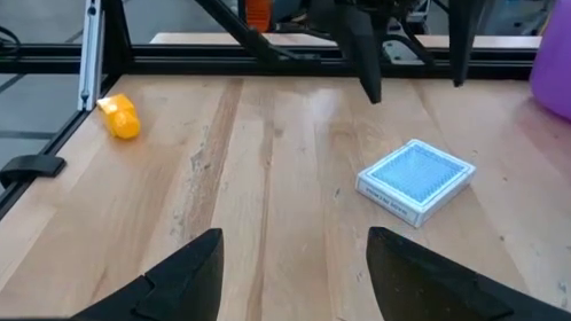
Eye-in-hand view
Question: how about the spot at (25, 296), is it farther than 320 millimeters from the camera
Answer: no

Question: How long would a straight line from the spot at (240, 39) to the spot at (132, 94) be? Answer in a sentence.
Answer: The direct distance between the spot at (240, 39) and the spot at (132, 94) works out to 164 millimeters.

Question: The spot at (132, 94) is how far from the camera? Answer in a sentence.
Answer: The estimated depth of the spot at (132, 94) from the camera is 490 millimeters.

